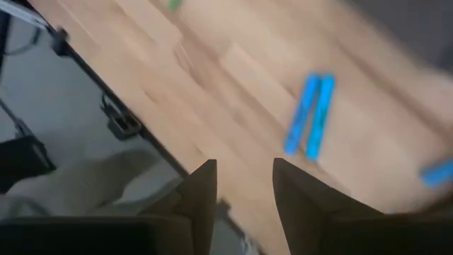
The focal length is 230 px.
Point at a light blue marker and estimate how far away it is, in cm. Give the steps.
Location: (328, 81)
Endpoints: (310, 159), (329, 74)
Size in the image = sqrt((329 - 310)^2 + (159 - 74)^2) = 87 px
Actual size ≈ 12.2 cm
Depth = focal length * actual size / size in the image = 230 * 12.2 / 87 = 32.3 cm
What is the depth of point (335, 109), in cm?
32.3
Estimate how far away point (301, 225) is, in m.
0.08
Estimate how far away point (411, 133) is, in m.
0.29
